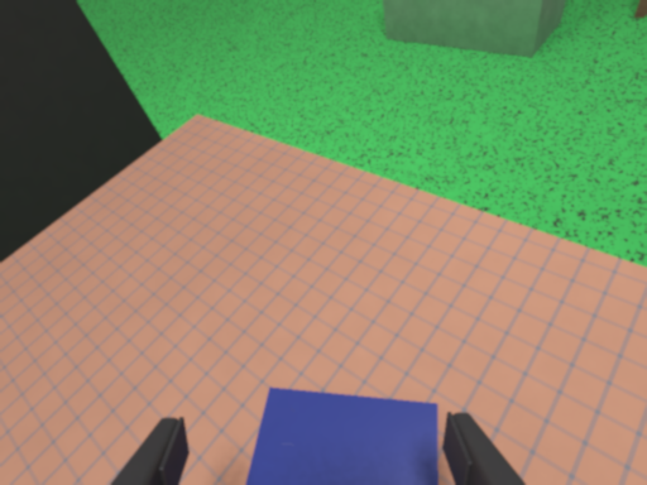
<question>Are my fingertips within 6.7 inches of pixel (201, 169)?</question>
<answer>no</answer>
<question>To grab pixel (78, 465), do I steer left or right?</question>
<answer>Left, no doubt.</answer>
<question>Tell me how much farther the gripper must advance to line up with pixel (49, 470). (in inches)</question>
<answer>Pixel (49, 470) is 2.6 inches ahead.</answer>
